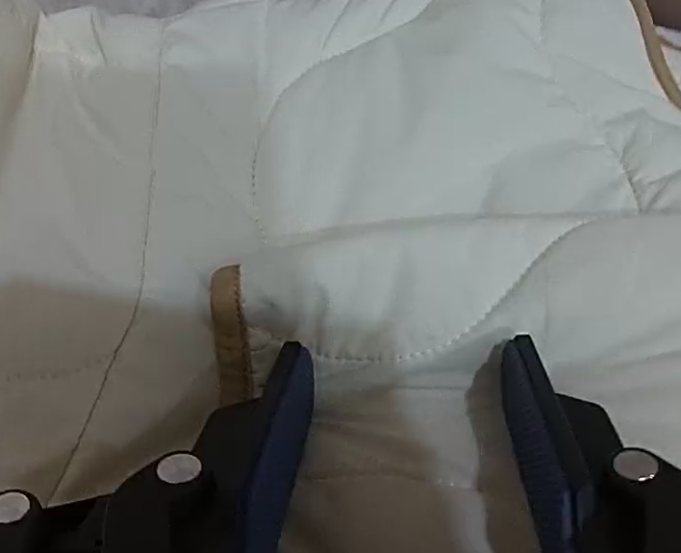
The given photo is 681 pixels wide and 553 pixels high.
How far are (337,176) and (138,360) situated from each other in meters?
0.067

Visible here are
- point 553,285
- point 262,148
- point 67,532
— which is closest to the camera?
point 67,532

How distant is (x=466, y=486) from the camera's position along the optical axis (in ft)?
0.364

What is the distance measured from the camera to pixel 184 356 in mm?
130

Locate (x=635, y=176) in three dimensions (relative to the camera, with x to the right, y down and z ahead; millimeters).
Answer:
(85, -28, 155)

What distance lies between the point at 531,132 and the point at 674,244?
0.174ft

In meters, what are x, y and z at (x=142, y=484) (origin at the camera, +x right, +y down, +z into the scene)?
(-0.028, 0.029, 0.076)

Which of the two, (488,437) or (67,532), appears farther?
(488,437)

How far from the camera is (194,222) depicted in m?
0.145

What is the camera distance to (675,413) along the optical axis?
0.387 feet

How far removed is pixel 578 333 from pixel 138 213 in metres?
0.111

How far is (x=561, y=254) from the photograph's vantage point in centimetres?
13.4

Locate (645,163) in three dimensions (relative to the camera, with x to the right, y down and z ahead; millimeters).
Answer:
(91, -33, 158)

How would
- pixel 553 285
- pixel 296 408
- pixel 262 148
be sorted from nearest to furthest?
pixel 296 408, pixel 553 285, pixel 262 148

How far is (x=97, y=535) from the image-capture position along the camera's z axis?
0.243 ft

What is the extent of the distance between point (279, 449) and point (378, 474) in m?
0.029

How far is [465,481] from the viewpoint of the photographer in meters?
0.112

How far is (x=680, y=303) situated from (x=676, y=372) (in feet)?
0.059

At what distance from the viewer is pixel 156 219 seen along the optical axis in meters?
0.144

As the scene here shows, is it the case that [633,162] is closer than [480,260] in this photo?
No

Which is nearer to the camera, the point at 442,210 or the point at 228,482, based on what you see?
the point at 228,482

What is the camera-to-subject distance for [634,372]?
0.125 m

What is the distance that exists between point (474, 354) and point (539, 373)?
25 millimetres
